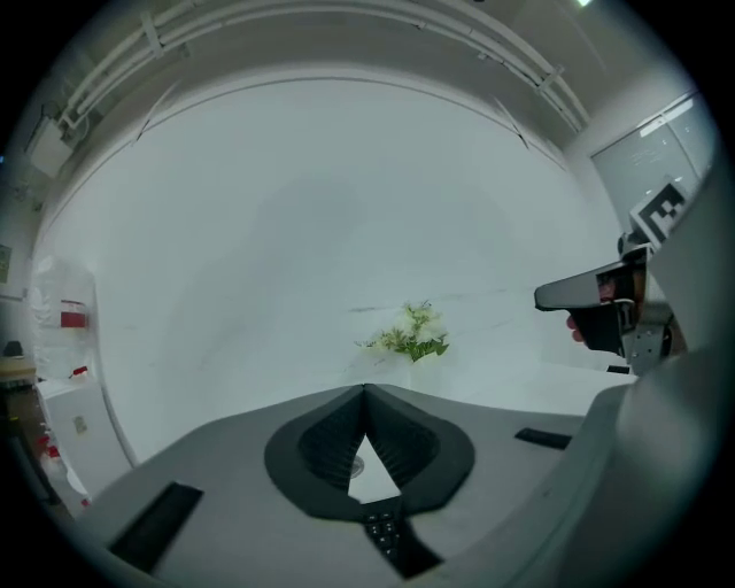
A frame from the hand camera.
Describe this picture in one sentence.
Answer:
A fisheye view from a gripper shows its grey and black parts in front of a bunch of white flowers with green leaves against a white background, with a black-and-white patterned marker on the right and white objects with touches of red on the left.
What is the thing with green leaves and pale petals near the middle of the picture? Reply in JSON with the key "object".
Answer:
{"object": "bunch of flowers"}
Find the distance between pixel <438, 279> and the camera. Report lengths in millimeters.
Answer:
496
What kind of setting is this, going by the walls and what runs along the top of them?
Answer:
A white-walled indoor room with overhead pipes
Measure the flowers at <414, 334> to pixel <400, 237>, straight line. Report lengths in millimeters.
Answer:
283
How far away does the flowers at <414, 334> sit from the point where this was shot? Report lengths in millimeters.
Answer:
454
